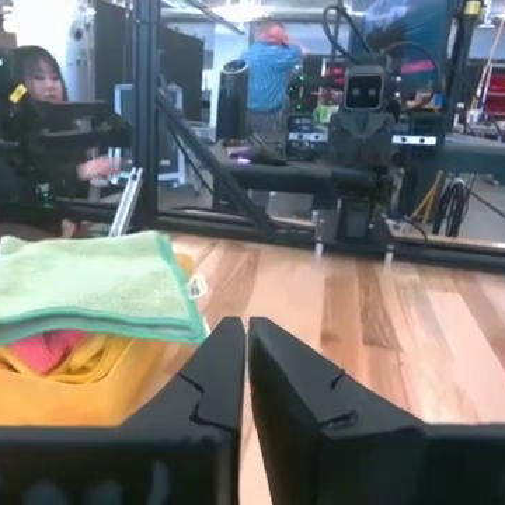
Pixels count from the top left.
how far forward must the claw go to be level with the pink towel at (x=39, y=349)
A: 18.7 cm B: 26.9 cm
A
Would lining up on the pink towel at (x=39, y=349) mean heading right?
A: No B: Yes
A
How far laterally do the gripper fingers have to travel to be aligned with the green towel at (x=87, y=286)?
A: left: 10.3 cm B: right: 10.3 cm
A
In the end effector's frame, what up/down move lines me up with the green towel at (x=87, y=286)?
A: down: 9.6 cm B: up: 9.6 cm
A
